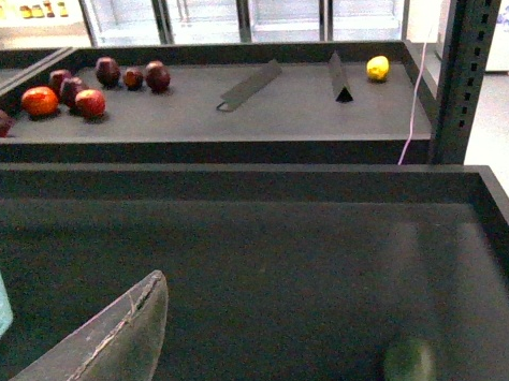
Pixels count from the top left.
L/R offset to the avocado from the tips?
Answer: Right: 10.3 cm.
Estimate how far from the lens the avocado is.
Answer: 46.3 cm.
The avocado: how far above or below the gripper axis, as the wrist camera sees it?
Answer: Down: 33.6 cm.
